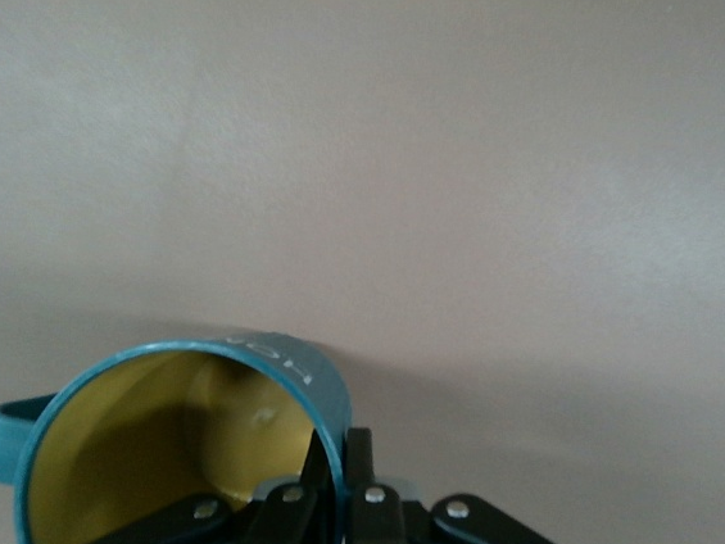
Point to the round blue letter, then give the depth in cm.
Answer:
No round blue letter visible.
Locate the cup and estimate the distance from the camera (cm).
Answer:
172,449, 20.6 centimetres
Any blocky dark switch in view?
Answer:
No.
